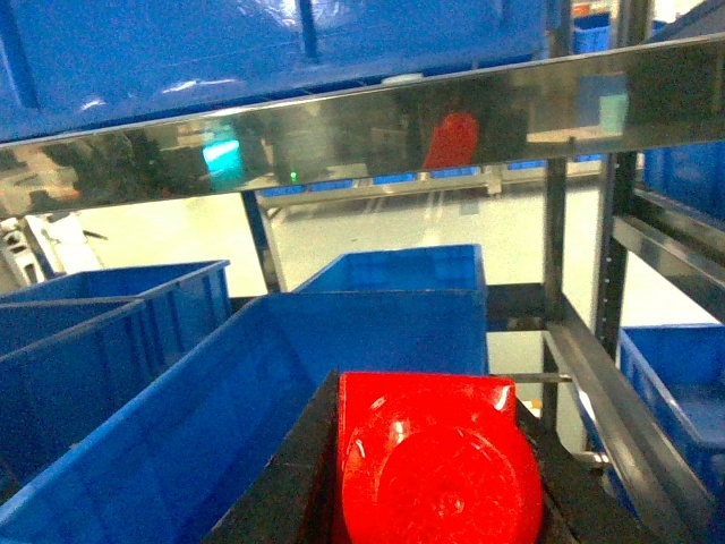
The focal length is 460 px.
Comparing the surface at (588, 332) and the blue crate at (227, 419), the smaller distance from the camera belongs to the blue crate at (227, 419).
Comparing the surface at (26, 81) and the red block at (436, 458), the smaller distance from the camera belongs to the red block at (436, 458).
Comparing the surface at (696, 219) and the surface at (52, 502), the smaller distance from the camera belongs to the surface at (52, 502).
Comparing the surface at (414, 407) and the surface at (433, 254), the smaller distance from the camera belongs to the surface at (414, 407).
